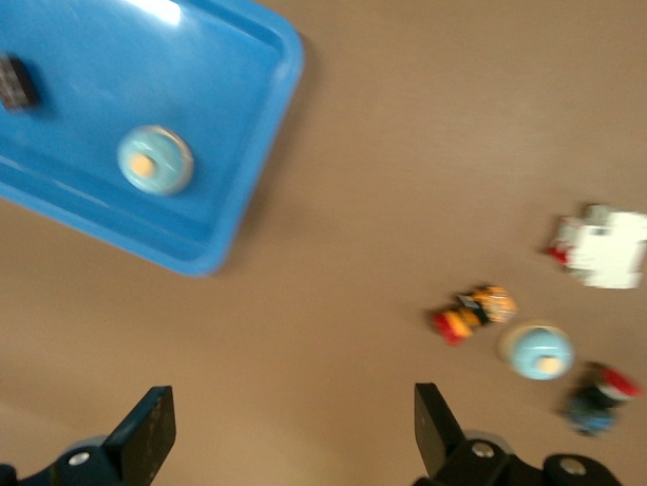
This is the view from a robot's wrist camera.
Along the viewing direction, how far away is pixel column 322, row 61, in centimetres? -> 38.4 centimetres.
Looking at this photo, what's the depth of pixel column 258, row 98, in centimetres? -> 39.5 centimetres.
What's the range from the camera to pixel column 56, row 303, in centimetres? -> 47.4 centimetres.
